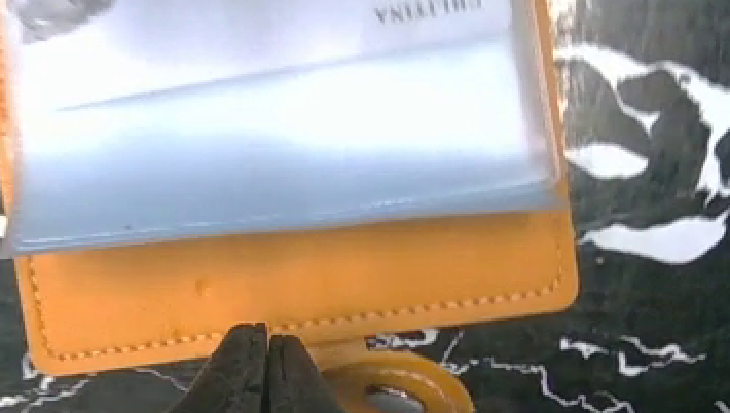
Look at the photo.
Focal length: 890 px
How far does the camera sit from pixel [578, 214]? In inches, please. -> The depth is 7.0 in.
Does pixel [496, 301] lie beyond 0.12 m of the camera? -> yes
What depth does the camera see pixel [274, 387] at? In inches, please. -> 4.5 in.
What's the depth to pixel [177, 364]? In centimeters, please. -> Pixel [177, 364] sits about 17.7 cm away.
